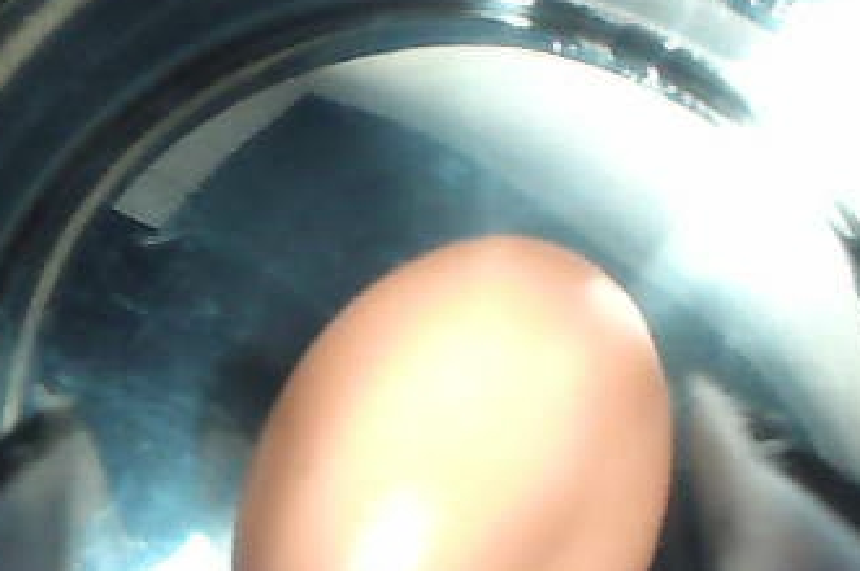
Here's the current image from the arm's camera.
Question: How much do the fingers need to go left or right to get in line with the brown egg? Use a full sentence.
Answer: The TCP must translate sideways to align with the brown egg, by 0.006m to the right.

